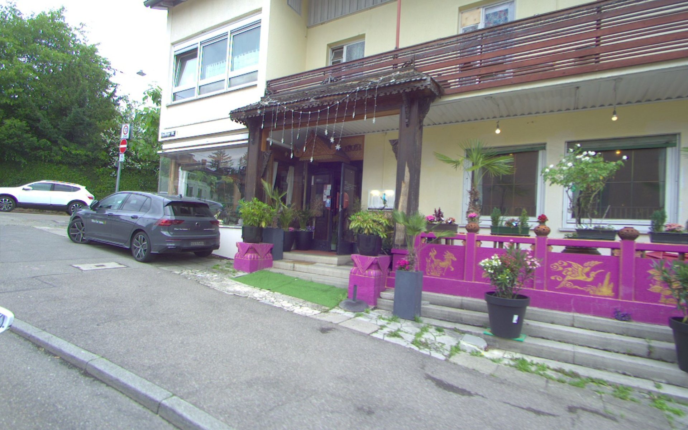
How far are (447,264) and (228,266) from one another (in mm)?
4910

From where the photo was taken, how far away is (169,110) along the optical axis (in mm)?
11000

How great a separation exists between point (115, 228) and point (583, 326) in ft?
29.7

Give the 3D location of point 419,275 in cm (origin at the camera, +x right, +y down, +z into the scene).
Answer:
(116, 76, 554)

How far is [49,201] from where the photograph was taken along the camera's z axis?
16.8 metres

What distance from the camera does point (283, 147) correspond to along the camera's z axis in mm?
9129

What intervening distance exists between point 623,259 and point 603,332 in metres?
1.00

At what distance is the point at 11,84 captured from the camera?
58.3 feet

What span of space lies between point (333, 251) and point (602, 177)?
22.4ft

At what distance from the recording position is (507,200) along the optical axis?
10695 millimetres

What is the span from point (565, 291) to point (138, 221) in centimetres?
802

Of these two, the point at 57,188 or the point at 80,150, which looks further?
the point at 80,150

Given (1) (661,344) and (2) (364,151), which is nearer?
(1) (661,344)

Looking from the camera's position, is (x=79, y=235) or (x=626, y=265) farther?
(x=79, y=235)

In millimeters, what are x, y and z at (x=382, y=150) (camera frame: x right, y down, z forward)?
(893, -1748, 8647)

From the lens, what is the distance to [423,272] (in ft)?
20.4

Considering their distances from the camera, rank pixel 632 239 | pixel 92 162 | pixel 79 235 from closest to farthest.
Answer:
pixel 632 239, pixel 79 235, pixel 92 162

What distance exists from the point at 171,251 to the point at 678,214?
928cm

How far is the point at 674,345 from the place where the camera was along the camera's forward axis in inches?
167

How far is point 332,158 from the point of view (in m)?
8.52

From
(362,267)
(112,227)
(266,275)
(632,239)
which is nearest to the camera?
(632,239)

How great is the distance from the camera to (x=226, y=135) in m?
9.58

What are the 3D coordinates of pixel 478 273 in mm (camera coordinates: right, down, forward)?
(2163, 759, 5751)
